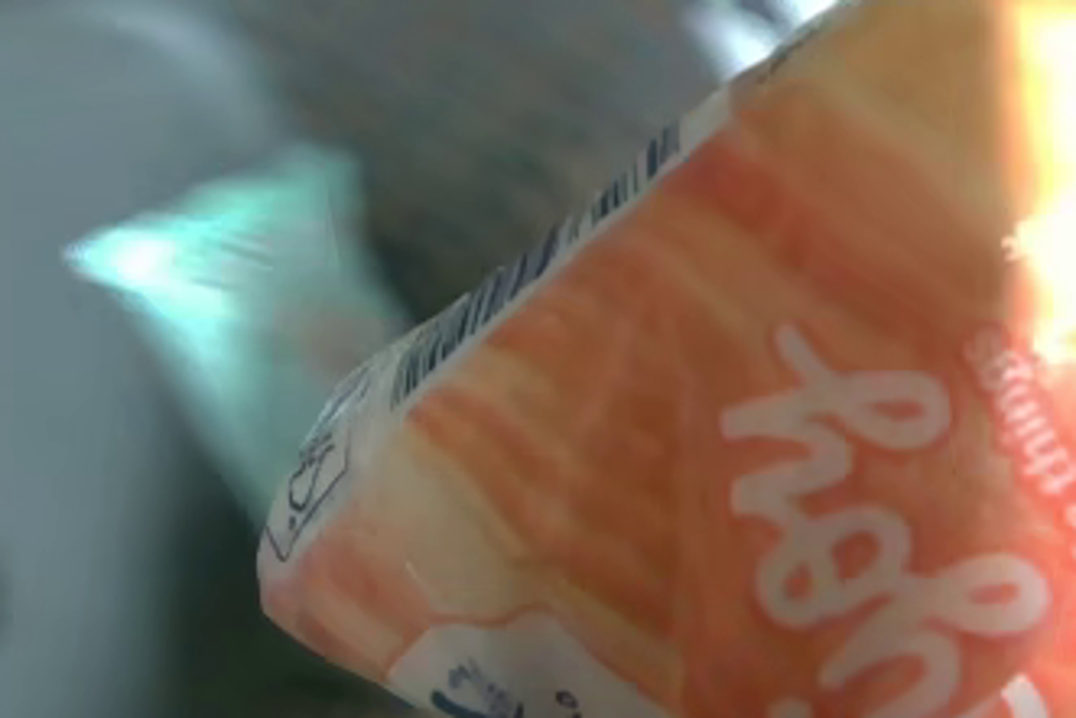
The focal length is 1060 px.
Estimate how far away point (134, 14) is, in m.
0.344
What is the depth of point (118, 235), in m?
0.330
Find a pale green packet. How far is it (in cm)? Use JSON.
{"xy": [235, 268], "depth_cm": 32.5}
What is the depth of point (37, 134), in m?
0.323
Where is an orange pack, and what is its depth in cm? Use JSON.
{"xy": [967, 456], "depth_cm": 6.2}
